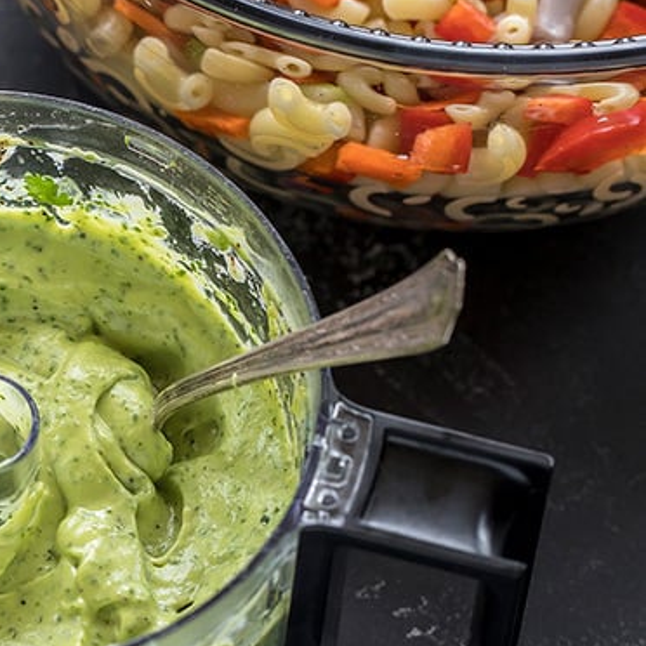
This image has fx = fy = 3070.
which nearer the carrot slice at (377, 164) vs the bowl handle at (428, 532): The bowl handle.
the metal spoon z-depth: 0.746 m.
